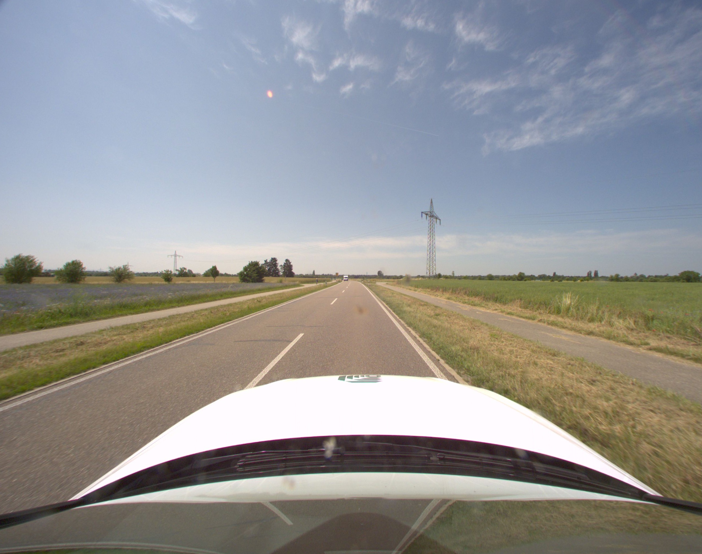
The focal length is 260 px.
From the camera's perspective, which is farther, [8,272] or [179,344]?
[8,272]

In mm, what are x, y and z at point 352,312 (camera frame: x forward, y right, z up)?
(11261, -150, -1563)

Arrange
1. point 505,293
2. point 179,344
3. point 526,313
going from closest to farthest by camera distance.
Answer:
point 179,344 → point 526,313 → point 505,293

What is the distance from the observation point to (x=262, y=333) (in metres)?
7.33

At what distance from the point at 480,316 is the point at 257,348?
376 inches

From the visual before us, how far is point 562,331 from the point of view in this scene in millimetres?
8482

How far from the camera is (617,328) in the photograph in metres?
8.43

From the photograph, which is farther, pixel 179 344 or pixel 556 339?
pixel 556 339

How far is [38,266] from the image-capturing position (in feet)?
167

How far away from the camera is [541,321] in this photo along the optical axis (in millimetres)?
10206

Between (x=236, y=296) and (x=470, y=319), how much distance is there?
21.1 m

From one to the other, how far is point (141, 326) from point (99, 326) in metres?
2.45

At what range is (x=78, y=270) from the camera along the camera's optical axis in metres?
53.1

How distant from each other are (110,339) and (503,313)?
578 inches

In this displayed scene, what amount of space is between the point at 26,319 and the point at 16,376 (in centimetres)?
891

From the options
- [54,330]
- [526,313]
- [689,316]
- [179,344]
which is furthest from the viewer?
[526,313]

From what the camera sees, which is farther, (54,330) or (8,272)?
(8,272)

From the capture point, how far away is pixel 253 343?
6.16 m

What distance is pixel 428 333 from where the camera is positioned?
22.0 feet

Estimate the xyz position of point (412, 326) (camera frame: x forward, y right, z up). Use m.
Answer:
(7.80, 1.68, -1.50)

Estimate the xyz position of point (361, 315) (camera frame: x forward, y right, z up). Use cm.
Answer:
(1024, 24, -155)

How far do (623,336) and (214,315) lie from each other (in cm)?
1370

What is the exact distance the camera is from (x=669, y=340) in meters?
6.71
